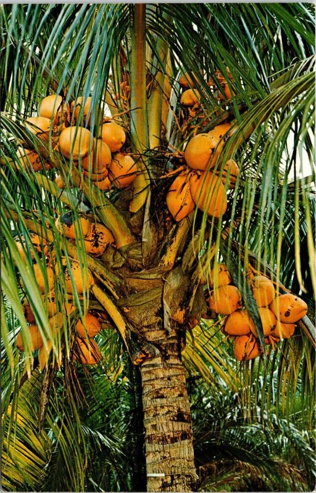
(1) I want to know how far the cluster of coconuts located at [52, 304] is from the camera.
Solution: Its depth is about 4050mm.
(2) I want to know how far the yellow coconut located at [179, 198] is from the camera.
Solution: Its depth is about 3985mm.
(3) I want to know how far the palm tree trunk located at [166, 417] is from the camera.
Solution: Its depth is about 4006mm.
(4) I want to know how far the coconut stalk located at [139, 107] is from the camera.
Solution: Its depth is about 4174mm.
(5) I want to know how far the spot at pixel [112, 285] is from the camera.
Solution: Its depth is about 4145mm.
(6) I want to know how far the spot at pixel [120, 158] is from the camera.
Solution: Its depth is about 4082mm.
